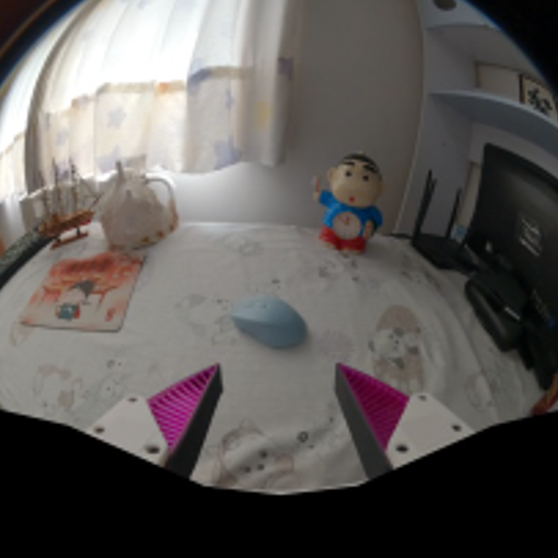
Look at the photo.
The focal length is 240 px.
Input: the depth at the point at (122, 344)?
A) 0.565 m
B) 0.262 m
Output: B
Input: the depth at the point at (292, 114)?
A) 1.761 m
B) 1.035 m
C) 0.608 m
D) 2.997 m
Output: C
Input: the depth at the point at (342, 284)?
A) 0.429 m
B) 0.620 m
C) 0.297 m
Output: A
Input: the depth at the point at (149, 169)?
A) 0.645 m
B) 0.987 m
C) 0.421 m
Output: A
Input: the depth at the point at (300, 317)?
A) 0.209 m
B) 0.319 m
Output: B
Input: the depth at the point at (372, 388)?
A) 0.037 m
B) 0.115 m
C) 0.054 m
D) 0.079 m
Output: B
